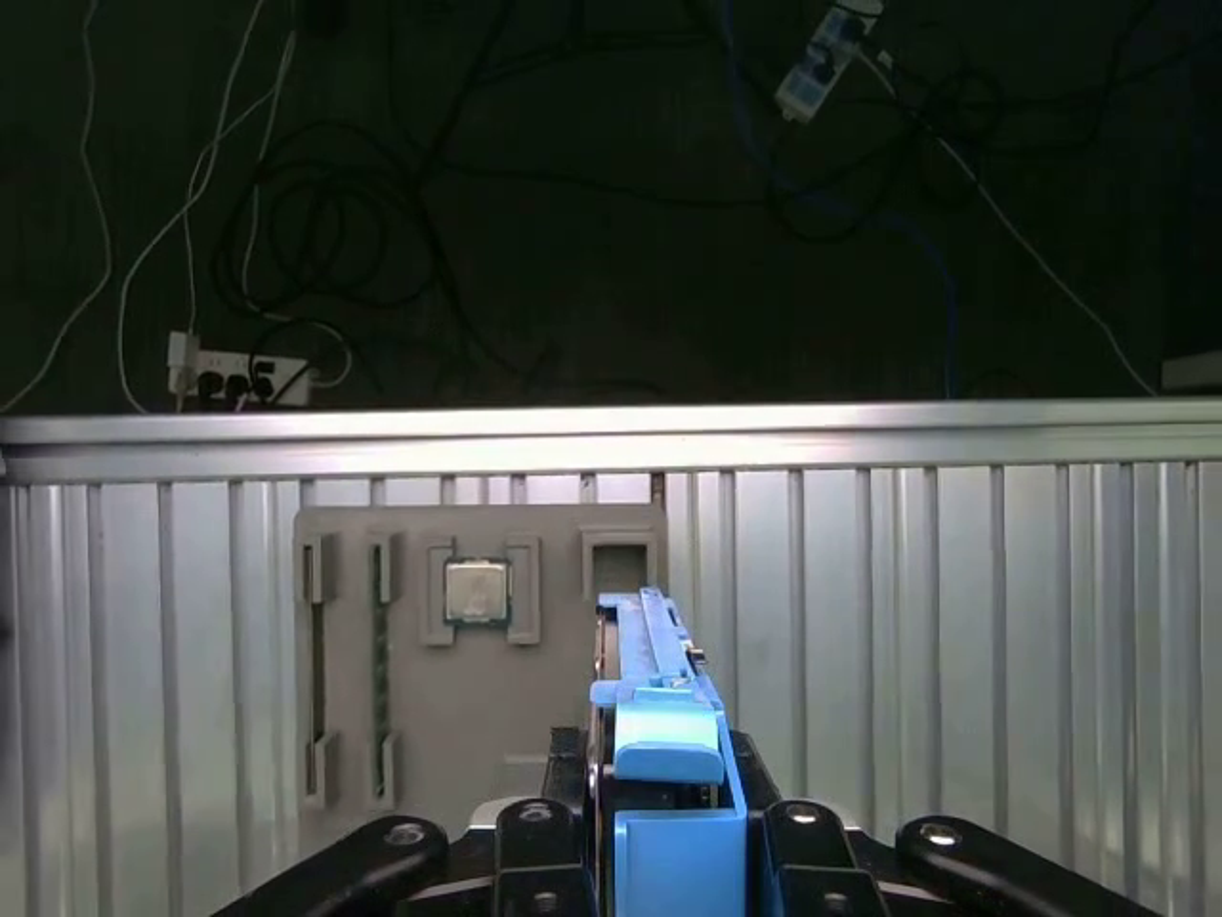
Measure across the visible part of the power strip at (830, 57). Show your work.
True span ≈ 7.8 cm
Edges: (807, 42), (846, 67)
Span in the image = √((846 − 807)² + (67 − 42)²) = 46 px
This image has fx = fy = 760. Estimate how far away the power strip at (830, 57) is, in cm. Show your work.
Distance = focal length × true span / span in the image = 760 × 7.8 / 46 = 128.9 cm
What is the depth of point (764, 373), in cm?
128.3
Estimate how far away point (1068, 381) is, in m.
1.31
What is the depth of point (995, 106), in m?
1.29
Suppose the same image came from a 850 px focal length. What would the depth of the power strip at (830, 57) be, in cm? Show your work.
Distance = focal length × true span / span in the image = 850 × 7.8 / 46 = 144.1 cm
